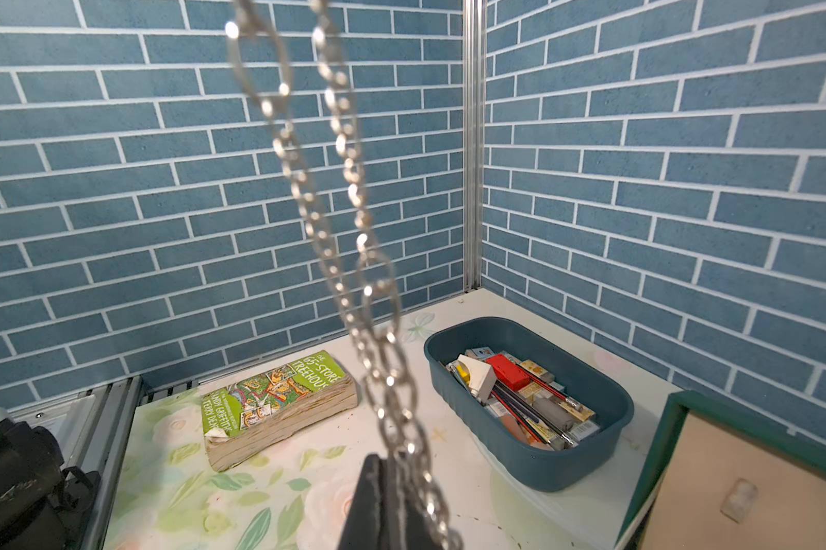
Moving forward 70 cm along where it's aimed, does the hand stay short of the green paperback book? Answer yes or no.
No
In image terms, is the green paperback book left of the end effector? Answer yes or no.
Yes
